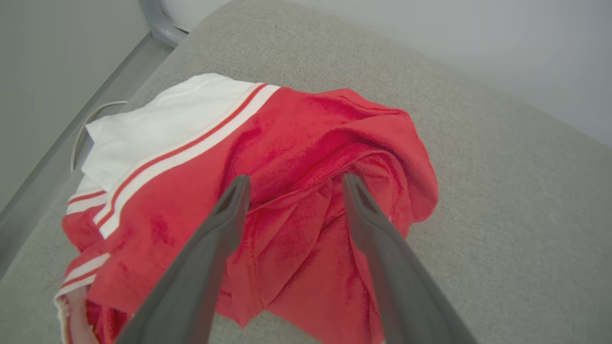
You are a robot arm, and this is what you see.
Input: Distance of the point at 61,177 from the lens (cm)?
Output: 46.3 centimeters
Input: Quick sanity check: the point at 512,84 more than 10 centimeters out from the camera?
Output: yep
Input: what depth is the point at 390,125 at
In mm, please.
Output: 146 millimeters
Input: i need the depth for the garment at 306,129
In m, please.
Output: 0.142 meters
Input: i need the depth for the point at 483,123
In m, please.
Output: 0.252 meters
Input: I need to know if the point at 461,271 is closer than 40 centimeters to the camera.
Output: yep
